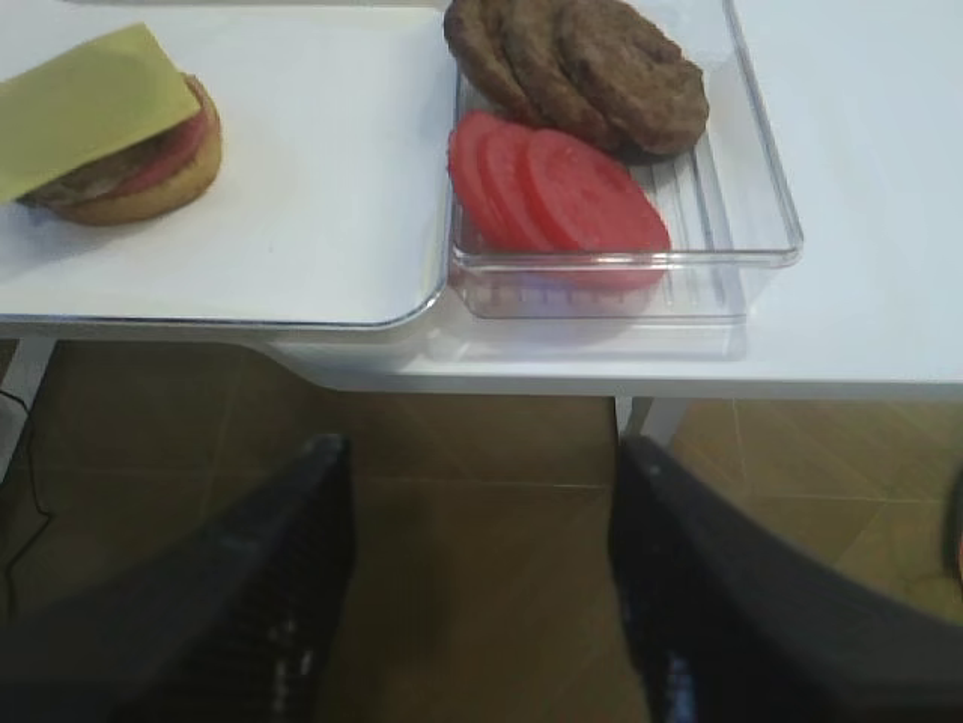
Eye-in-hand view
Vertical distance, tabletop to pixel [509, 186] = 5.7 cm
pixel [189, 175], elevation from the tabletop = 1.9 cm
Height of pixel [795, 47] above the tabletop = 0.0 cm
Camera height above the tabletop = 27.0 cm
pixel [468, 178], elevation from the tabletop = 5.9 cm
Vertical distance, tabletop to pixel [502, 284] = 2.8 cm
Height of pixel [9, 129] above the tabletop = 4.3 cm
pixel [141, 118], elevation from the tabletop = 4.5 cm
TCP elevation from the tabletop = 15.3 cm
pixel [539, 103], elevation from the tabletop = 4.5 cm
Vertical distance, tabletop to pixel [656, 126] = 3.6 cm
